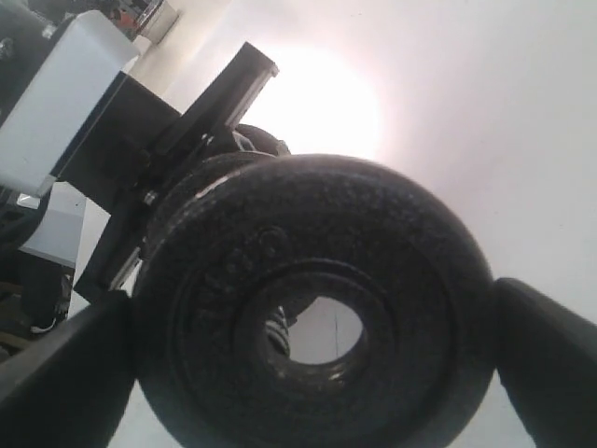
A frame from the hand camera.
Operator: i need the depth for the point at (434,414)
Use mm. Leave out the unit.
Robot: 98
Operator: i need the depth for the black plate at (373,253)
Use mm. Leave out the unit.
Robot: 94
Operator: i need the depth for the point at (318,112)
Use mm. Leave out the unit.
Robot: 430
Operator: i need the depth for the point at (161,110)
Use mm. Leave out the unit.
Robot: 231
